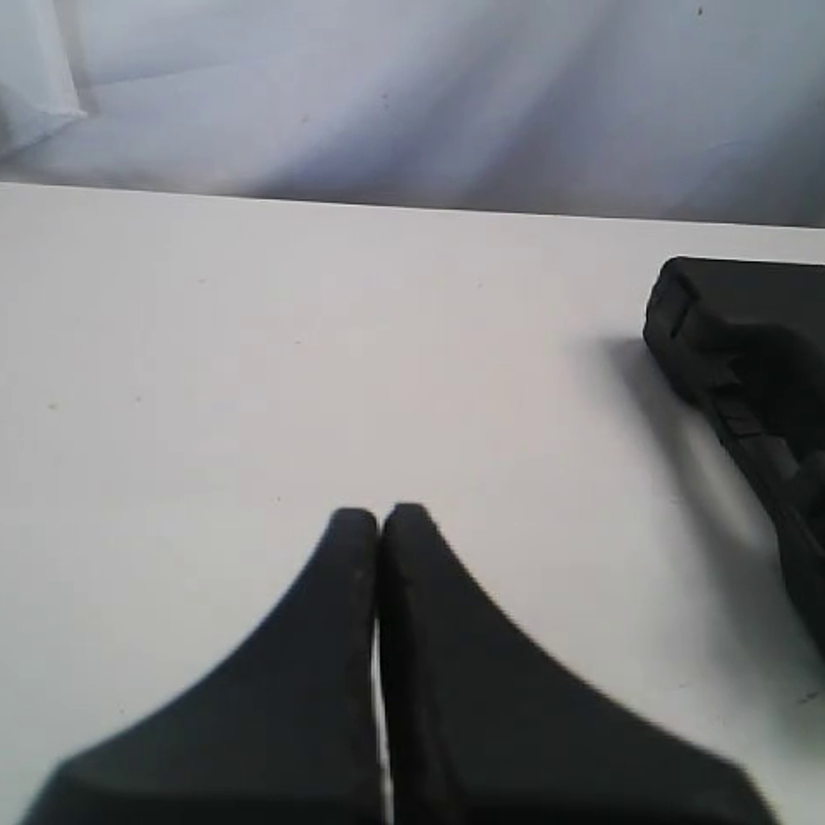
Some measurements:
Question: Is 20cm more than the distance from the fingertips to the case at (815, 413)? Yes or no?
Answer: No

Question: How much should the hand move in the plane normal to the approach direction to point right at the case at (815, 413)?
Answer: Right: 20.5cm, then down: 8.5cm

